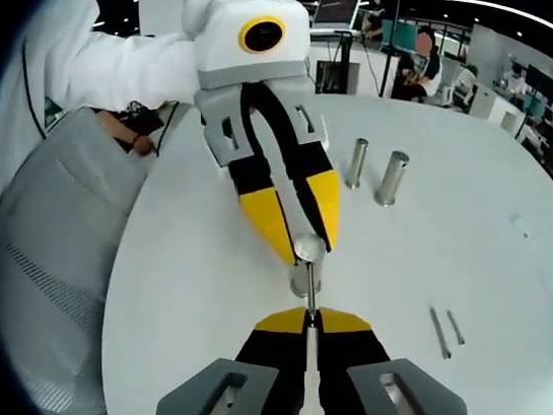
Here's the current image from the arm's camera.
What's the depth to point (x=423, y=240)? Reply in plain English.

Measured from the camera, point (x=423, y=240) is 188 mm away.

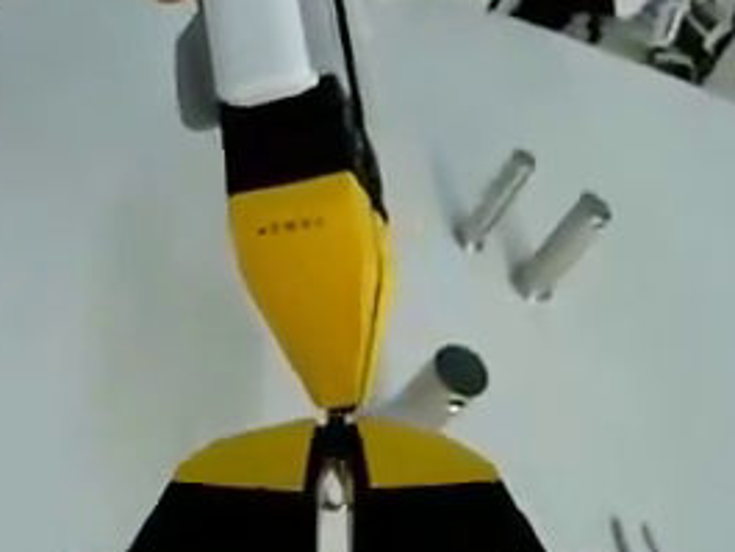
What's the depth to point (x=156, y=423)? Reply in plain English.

Measured from the camera, point (x=156, y=423) is 194 mm away.

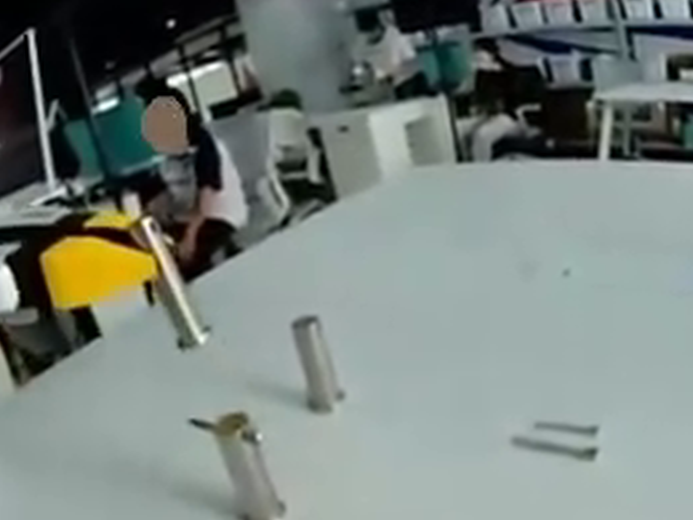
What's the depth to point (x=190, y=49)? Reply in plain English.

Measured from the camera, point (x=190, y=49) is 5757 mm away.

